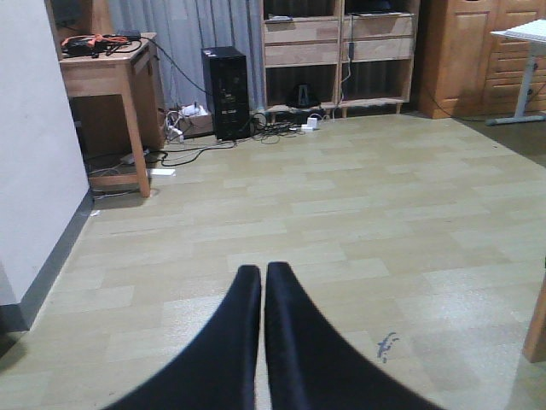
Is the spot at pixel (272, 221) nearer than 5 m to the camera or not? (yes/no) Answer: Yes.
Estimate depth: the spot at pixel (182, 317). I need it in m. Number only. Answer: 1.429
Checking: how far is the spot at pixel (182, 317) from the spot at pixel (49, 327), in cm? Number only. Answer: 44.0
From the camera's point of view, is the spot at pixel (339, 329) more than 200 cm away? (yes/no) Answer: No.
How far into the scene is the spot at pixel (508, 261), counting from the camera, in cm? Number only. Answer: 164.6
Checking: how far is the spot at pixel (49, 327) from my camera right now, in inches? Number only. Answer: 55.8
